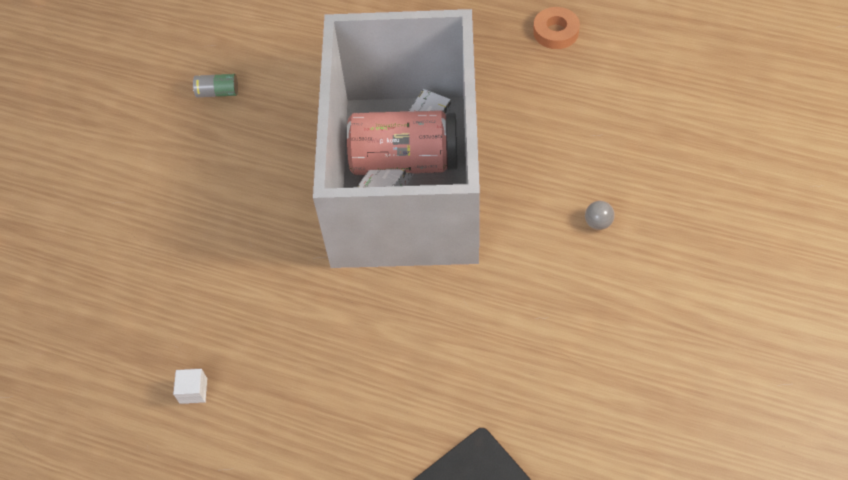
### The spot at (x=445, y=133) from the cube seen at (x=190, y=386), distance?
About 0.47 meters.

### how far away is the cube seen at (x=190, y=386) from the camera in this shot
About 1.21 meters.

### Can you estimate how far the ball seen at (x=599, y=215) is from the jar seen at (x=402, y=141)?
About 0.28 meters.

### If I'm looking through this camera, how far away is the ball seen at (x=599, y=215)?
About 1.31 meters.

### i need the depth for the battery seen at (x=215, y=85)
About 1.46 meters.

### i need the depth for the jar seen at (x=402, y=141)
About 1.33 meters.

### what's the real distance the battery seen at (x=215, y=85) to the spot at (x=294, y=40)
About 0.16 meters.

